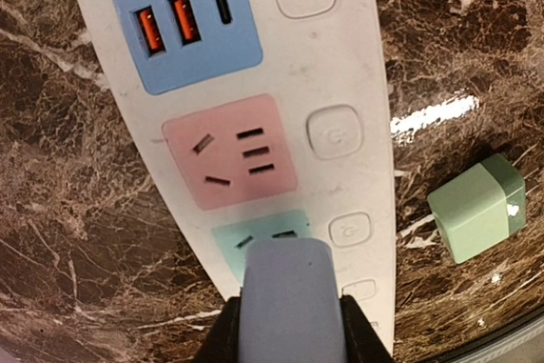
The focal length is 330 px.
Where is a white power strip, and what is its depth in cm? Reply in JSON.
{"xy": [231, 18], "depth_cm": 7.7}
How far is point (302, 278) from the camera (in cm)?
8.2
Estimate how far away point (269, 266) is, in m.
0.085
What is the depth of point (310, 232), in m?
0.113
